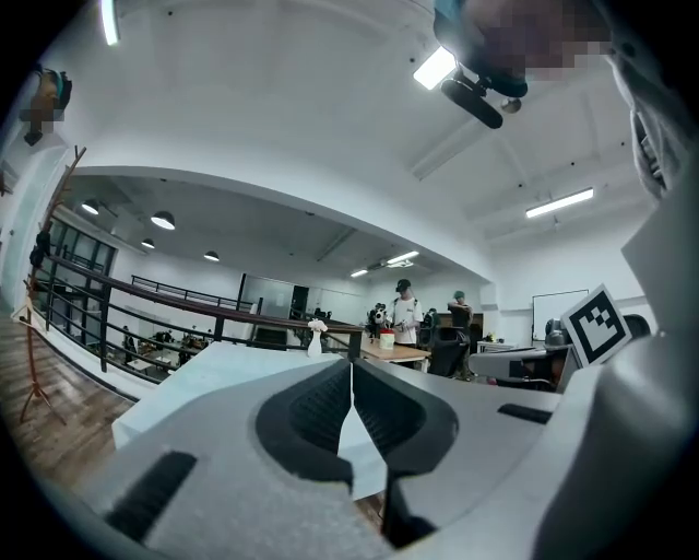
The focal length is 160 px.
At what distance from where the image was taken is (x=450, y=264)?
2.611 meters

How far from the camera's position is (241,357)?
0.854m

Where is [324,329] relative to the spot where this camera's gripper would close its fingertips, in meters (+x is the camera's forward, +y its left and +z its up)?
(1.063, 0.191, -0.326)

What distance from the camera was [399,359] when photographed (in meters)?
1.560

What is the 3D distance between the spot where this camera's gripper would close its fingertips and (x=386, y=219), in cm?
205.4

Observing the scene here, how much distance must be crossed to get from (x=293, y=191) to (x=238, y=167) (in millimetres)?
624

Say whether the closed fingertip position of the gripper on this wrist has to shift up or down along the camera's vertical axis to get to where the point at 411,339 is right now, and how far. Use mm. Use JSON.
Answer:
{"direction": "down", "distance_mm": 831}

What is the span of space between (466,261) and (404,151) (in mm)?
2250

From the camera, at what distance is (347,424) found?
430 millimetres

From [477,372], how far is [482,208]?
4215mm

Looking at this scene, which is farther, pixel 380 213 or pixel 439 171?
pixel 439 171

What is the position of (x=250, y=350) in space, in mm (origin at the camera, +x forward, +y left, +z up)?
(1015, 705, -515)

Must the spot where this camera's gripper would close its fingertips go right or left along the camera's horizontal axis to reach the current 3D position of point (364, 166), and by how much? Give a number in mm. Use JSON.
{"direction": "right", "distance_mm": 188}

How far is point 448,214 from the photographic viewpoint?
2.754 m

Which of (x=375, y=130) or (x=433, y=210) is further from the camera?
(x=433, y=210)

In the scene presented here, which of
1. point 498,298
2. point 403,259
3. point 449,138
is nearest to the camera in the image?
point 449,138

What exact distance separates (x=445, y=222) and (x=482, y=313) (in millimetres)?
2671

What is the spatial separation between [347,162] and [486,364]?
7.792 ft

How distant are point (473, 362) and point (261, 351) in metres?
1.274

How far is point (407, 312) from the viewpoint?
2309 mm

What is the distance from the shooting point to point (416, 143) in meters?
2.038

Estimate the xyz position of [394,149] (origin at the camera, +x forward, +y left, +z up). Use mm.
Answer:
(2190, -716, 2058)

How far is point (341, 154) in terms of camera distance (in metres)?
1.863

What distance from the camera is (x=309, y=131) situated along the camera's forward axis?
1.707 meters

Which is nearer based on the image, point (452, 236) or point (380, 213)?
point (380, 213)

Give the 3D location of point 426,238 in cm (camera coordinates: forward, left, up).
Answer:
(225.0, -111.9, 57.4)

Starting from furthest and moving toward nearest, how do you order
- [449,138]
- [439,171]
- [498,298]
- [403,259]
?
[403,259] → [498,298] → [439,171] → [449,138]
